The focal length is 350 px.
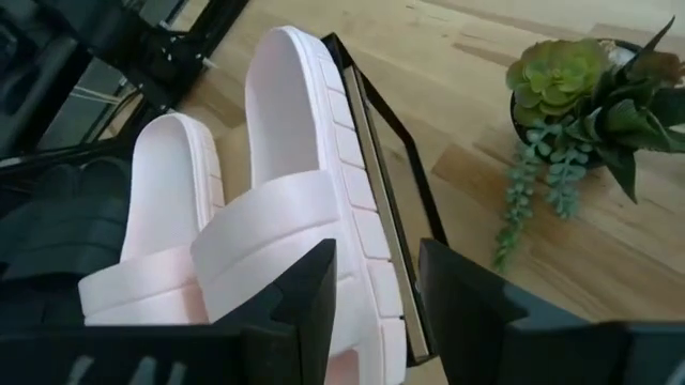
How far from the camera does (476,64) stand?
37.9cm

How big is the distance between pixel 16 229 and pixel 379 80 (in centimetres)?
39.8

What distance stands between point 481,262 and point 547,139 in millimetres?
122

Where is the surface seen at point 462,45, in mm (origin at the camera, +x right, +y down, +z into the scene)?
(131, -169, 394)

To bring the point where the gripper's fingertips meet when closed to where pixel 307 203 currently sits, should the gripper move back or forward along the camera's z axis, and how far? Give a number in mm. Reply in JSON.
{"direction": "forward", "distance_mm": 46}

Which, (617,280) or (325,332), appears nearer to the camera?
(325,332)

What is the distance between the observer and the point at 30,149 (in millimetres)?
828

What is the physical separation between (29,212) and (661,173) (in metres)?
0.552

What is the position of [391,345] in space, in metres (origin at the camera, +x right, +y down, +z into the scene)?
(0.018, 0.066, 0.149)

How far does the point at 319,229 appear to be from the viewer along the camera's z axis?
0.153 m

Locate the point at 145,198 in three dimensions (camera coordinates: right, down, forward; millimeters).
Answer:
(-163, 4, 276)

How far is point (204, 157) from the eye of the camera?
26.8 cm

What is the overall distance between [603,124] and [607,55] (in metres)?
0.068

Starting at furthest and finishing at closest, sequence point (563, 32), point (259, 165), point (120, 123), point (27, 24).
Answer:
point (27, 24) → point (120, 123) → point (563, 32) → point (259, 165)

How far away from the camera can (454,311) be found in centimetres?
7.8

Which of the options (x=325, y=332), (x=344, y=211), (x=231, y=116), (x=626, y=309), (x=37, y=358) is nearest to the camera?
(x=37, y=358)

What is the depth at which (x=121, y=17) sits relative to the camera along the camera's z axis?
1.637 ft

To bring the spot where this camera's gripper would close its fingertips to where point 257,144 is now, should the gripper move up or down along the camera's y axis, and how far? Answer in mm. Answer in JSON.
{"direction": "up", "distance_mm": 50}

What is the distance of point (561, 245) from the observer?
0.966 feet

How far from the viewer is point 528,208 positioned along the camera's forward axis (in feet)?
1.005

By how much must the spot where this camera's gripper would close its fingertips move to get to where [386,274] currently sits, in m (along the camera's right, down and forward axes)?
(0.008, 0.020, 0.055)

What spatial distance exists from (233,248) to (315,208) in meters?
0.043

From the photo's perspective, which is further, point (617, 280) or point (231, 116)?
point (231, 116)

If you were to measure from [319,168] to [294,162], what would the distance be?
0.028 metres

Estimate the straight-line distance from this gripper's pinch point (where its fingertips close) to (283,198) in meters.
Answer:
0.063

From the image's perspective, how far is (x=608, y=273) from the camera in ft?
0.901

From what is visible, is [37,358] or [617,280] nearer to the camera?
[37,358]
